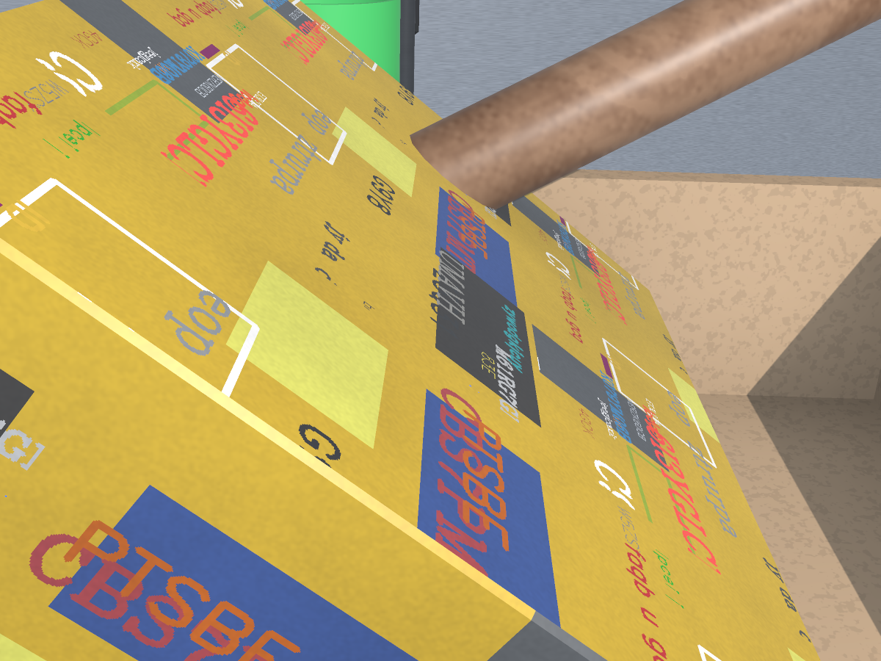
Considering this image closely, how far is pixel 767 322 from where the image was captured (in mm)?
327

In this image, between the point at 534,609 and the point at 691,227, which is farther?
the point at 691,227

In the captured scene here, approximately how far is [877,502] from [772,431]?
4.2cm

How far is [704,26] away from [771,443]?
13.5 centimetres

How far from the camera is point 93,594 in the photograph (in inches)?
4.20

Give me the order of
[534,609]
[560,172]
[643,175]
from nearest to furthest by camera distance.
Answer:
[534,609]
[560,172]
[643,175]

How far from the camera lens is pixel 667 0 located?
2.805 metres

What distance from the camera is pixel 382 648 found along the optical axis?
109mm

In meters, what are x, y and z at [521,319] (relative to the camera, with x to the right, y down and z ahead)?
(0.015, -0.002, 0.185)

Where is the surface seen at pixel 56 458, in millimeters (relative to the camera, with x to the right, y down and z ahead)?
(-38, 13, 100)

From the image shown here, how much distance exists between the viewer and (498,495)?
0.123 meters

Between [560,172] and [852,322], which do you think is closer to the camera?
[560,172]

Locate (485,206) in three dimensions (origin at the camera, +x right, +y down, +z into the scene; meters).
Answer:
(0.010, -0.029, 0.235)

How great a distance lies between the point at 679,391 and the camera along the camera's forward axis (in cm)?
22.9

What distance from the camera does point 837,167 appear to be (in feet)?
10.235

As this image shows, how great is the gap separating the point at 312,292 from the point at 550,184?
191 mm

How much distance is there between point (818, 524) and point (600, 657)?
0.181 m

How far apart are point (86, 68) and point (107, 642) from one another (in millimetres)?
74

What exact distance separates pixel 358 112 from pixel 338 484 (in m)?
0.134

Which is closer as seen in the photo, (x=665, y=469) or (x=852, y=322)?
(x=665, y=469)

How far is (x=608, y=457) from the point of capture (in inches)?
6.34

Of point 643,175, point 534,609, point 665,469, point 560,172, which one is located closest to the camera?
point 534,609

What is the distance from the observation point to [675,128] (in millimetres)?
2962
